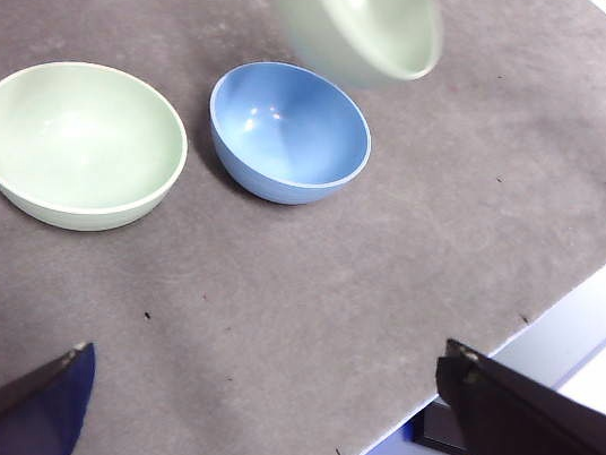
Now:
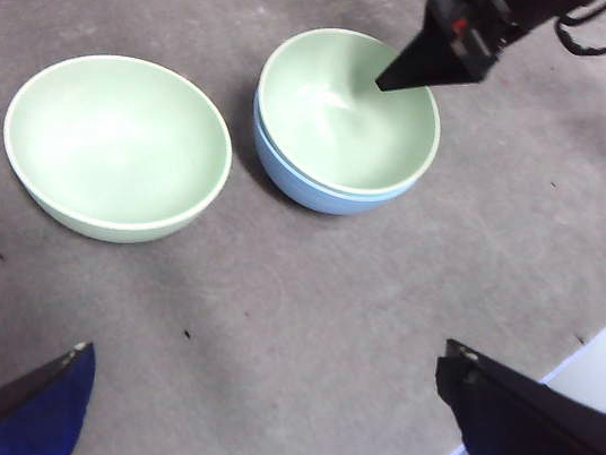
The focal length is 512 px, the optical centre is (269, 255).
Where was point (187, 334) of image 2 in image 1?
[147, 315]
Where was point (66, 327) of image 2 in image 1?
[31, 309]
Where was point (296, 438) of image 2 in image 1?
[251, 408]
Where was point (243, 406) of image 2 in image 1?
[200, 380]
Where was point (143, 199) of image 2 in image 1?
[106, 194]
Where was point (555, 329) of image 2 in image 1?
[500, 310]
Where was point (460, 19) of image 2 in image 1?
moved
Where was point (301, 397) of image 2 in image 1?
[256, 371]
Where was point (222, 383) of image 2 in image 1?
[180, 358]
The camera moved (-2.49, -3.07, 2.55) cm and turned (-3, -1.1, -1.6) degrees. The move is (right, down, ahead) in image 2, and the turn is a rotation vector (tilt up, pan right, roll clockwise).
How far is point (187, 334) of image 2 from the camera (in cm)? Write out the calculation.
Match in image 1: (147, 315)
Lens distortion: small
With the camera's turn undone = (147, 315) rotated by (3, 1.1, 1.6) degrees = (157, 285)
Shift in y = 285 - 334 = -49 px
Pixels from centre = 285 - 255 = 30 px
Depth = (focal length * move down - pixels from centre * move ahead) / shift = (512 * (-3.07) - 30 * 2.55) / (-49) = (-1571.84 - 76.5) / (-49) = -1648.34 / (-49) = 33.6 cm
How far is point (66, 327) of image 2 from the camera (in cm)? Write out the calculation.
Match in image 1: (31, 309)
Lens distortion: small
With the camera's turn undone = (31, 309) rotated by (3, 1.1, 1.6) degrees = (43, 275)
Shift in y = 275 - 327 = -52 px
Pixels from centre = 275 - 255 = 20 px
Depth = (focal length * move down - pixels from centre * move ahead) / shift = (512 * (-3.07) - 20 * 2.55) / (-52) = (-1571.84 - 51) / (-52) = -1622.84 / (-52) = 31.2 cm
